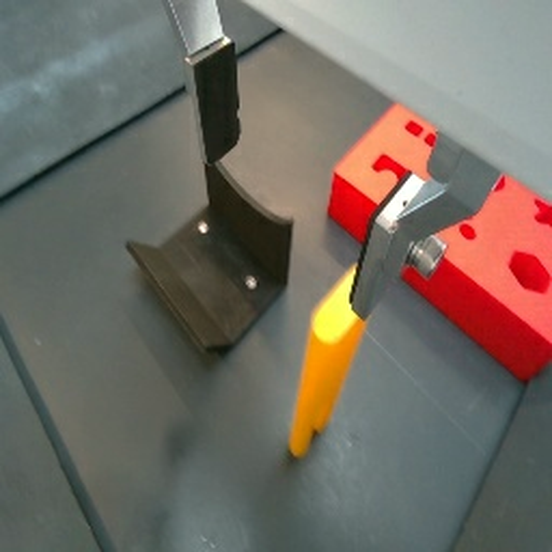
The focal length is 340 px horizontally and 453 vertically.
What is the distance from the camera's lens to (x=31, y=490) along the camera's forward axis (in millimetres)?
232

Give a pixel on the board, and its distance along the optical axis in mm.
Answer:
(464, 238), 315 mm

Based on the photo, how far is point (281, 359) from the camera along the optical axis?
1.020 ft

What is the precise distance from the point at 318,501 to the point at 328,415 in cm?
4.9

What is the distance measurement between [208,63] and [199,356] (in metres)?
0.211

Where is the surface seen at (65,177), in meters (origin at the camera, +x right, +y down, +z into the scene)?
(-0.249, -0.090, 0.407)

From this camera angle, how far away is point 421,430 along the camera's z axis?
0.937 ft

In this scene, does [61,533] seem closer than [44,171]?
Yes

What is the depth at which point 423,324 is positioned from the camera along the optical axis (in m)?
0.331

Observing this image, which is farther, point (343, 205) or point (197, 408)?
point (343, 205)

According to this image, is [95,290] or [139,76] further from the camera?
[139,76]

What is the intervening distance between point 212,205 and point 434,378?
262 mm

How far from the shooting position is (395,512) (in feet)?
0.843

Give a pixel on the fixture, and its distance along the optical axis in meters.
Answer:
[216, 270], 0.344 meters

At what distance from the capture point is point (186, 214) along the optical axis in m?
0.386

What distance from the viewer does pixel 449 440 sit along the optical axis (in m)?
0.282

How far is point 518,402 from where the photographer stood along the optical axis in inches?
11.73

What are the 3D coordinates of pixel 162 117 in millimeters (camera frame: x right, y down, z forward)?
(-148, -165, 463)

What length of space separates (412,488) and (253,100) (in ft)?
1.351
